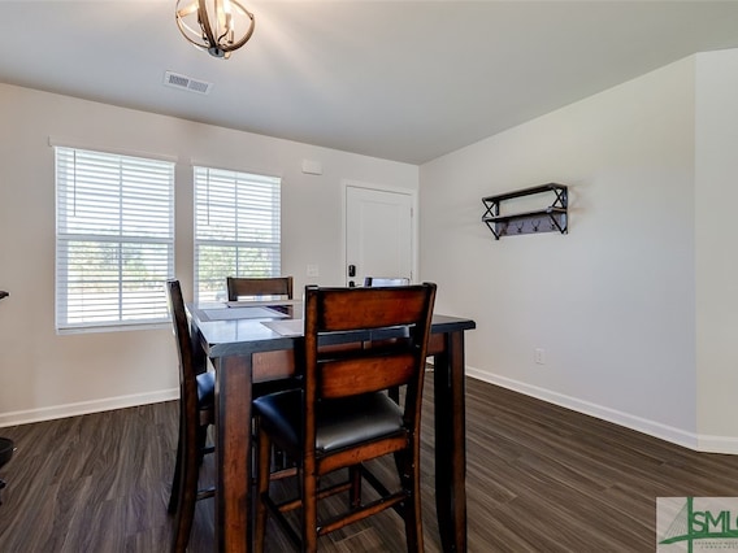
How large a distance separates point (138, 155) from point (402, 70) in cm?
219

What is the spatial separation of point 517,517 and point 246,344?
145 centimetres

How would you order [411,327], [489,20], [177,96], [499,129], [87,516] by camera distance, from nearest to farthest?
[411,327] < [87,516] < [489,20] < [177,96] < [499,129]

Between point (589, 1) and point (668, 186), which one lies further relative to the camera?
point (668, 186)

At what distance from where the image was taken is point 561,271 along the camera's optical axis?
299cm

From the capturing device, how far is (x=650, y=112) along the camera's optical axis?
8.06 feet

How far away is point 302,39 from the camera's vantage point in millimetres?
2119

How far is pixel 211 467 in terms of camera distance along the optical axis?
207cm

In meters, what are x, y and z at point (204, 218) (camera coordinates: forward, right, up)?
(3.31, -1.46, 0.52)

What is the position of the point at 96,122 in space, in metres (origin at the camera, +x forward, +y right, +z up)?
(2.89, -2.10, 1.19)

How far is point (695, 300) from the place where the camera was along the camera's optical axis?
2.25m

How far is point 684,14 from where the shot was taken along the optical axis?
190 centimetres

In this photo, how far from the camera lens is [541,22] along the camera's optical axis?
1.97 m

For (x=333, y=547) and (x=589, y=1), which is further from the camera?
(x=589, y=1)

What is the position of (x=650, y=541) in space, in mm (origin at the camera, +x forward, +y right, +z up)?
(1450, 1117, -1055)

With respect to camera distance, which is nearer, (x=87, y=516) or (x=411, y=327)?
(x=411, y=327)

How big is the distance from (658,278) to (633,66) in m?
1.39

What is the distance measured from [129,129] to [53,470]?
2445mm

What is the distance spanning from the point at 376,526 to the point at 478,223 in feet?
9.46

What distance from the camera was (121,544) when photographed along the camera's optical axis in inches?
57.7

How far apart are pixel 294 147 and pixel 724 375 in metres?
3.80

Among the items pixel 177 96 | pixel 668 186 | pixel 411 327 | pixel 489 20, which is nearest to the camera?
pixel 411 327

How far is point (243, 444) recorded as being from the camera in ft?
3.47
